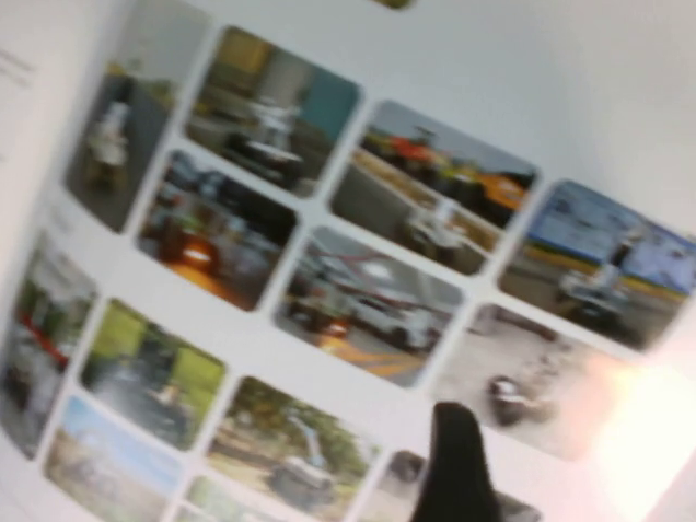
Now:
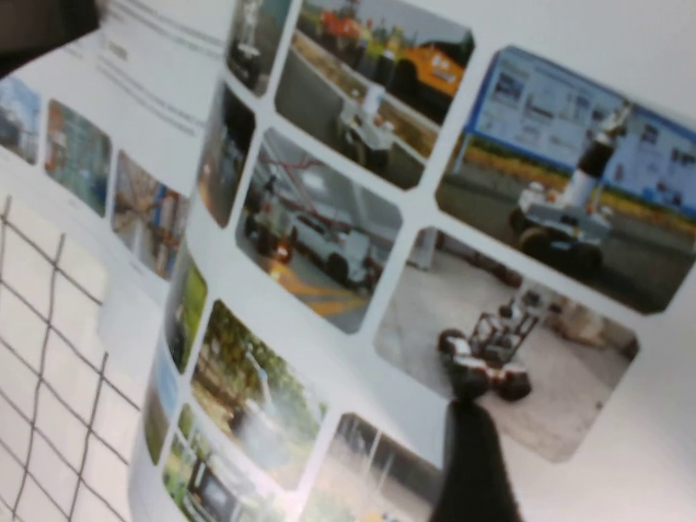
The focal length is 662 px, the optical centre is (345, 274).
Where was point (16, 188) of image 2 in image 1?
out of view
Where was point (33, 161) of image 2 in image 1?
out of view
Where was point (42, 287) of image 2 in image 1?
out of view
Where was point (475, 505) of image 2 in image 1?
on the gripper
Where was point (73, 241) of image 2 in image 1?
out of view
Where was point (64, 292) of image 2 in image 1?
out of view
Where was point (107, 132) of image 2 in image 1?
out of view
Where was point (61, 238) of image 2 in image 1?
out of view
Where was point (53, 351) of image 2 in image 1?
out of view
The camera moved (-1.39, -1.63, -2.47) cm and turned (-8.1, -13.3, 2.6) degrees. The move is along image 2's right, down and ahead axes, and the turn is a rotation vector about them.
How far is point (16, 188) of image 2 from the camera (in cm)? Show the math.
In image 1: out of view, so can't triangulate
Estimated depth ≈ 36.1 cm
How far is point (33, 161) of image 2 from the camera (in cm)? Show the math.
In image 1: out of view, so can't triangulate
Estimated depth ≈ 34.5 cm
